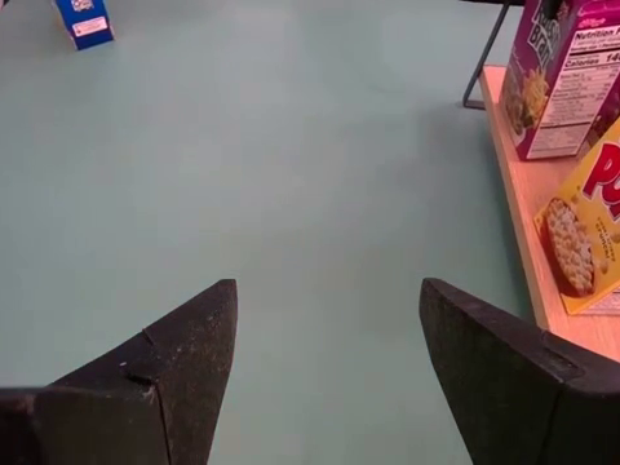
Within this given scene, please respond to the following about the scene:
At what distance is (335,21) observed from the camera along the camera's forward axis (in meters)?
0.499

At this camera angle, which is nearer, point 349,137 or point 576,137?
point 576,137

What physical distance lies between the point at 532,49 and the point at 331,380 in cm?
26.6

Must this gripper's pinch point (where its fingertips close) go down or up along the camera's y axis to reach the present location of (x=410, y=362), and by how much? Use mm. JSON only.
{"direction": "down", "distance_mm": 68}

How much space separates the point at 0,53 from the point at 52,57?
2.16 inches

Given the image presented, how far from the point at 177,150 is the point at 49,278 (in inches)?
5.77

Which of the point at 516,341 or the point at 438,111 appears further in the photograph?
the point at 438,111

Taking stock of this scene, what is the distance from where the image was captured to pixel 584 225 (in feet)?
0.789

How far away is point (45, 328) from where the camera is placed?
27.4 cm

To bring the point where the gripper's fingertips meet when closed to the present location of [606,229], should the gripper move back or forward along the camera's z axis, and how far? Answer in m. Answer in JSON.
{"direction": "forward", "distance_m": 0.114}

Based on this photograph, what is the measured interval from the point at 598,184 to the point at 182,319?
0.241 meters

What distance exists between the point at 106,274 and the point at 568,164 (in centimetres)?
35.8

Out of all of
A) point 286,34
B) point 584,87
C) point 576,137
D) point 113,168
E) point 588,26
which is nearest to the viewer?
point 588,26

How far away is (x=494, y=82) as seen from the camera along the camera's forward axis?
38.0cm

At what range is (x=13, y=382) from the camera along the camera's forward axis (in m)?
0.254

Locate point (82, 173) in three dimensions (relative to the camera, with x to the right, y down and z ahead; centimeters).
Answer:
(-19.2, -5.0, 34.7)

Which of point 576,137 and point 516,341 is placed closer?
point 516,341

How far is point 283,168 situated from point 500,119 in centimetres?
18.6

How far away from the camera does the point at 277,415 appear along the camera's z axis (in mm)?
255

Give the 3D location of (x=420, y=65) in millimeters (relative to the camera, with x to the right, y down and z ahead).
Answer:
(120, -183, 459)

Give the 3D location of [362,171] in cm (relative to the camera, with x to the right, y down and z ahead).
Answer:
(4.6, -5.4, 36.9)

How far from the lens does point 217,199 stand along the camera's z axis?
1.122 feet

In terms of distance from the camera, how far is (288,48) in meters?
0.462

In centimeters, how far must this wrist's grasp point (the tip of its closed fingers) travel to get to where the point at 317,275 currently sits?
20.1

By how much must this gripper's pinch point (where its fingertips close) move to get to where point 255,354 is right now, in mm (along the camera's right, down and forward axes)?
(-44, 62, 165)

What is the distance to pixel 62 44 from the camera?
44.4 centimetres

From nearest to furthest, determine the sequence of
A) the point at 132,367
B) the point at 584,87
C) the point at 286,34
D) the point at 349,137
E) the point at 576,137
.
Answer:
the point at 132,367 → the point at 584,87 → the point at 576,137 → the point at 349,137 → the point at 286,34
